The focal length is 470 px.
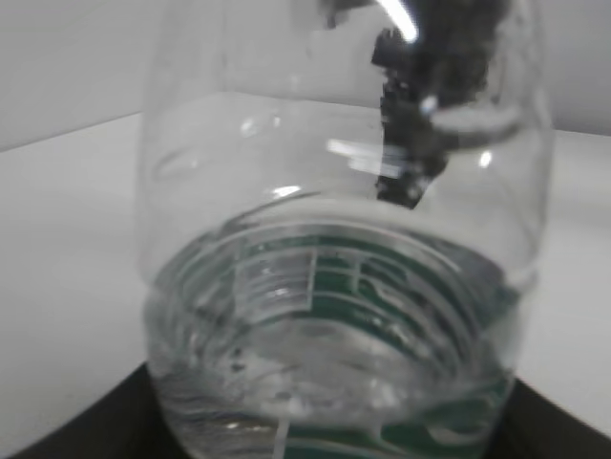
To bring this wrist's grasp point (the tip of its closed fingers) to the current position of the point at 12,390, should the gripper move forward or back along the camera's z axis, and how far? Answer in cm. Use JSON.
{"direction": "forward", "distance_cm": 5.7}

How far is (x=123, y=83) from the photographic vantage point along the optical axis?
553mm

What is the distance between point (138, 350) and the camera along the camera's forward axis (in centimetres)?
20.2

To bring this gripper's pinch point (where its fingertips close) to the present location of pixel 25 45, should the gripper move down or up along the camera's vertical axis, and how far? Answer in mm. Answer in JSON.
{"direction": "up", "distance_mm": 188}

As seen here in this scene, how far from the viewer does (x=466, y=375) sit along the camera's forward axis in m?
0.090

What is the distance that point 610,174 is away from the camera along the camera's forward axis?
0.459 metres

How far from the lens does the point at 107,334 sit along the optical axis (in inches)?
8.27

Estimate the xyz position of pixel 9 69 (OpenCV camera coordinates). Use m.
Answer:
(-0.263, -0.128, 0.421)

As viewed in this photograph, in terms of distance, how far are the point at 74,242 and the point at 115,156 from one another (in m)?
0.168

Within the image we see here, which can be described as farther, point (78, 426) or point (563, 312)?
point (563, 312)

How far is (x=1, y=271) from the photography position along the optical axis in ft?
0.820

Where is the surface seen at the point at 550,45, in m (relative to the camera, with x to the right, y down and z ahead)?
(0.299, -0.206, 0.580)

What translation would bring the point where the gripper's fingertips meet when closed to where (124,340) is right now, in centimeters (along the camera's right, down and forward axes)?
(-8.2, 2.0, 8.7)

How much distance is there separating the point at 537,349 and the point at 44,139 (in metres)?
0.470

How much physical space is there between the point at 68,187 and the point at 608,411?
0.357 m

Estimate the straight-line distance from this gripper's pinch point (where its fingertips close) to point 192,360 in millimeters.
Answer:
34

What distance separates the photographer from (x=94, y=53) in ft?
1.651

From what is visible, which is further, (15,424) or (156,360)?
(15,424)

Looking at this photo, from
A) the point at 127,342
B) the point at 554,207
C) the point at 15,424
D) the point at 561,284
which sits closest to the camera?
the point at 15,424

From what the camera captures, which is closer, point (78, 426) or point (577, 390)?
point (78, 426)

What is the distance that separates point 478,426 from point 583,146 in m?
0.557

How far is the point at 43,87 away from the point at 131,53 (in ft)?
0.407

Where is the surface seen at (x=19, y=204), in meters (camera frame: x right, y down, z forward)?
(-0.197, -0.007, 0.327)

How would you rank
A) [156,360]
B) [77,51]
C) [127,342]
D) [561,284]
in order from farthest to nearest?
[77,51], [561,284], [127,342], [156,360]

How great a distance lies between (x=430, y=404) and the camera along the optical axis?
0.109 metres

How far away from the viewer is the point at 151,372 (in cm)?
9.1

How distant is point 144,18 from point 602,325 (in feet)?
1.789
